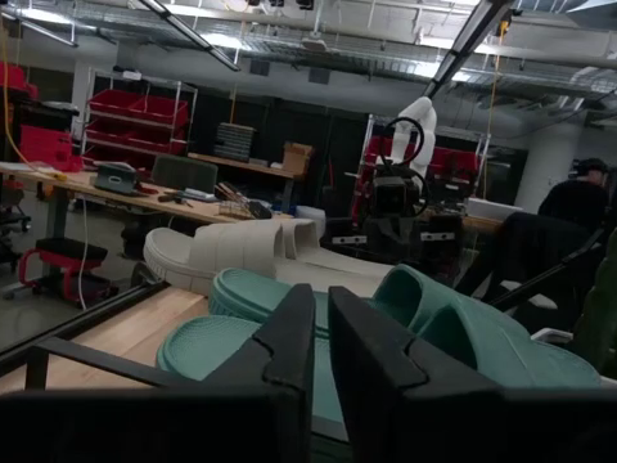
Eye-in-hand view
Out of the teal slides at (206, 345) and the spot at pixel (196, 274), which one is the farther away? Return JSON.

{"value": "spot at pixel (196, 274)"}

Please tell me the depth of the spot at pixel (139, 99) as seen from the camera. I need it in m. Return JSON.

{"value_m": 5.60}

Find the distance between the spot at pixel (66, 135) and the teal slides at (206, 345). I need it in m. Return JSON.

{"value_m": 3.28}

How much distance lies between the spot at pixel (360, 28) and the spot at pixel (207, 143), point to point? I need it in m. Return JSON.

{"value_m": 2.35}

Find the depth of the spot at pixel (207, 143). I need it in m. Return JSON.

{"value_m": 5.46}

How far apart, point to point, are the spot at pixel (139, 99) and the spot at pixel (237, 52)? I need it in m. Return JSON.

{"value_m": 1.51}

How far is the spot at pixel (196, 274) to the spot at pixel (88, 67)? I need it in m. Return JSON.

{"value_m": 6.27}

